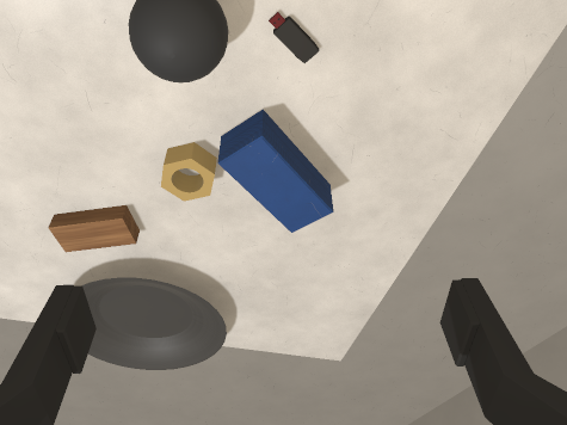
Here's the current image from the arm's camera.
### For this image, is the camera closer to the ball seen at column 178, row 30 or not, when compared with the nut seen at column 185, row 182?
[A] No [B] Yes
B

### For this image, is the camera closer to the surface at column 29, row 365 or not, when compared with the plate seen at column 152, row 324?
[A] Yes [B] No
A

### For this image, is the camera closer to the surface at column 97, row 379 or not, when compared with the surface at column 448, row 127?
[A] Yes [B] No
B

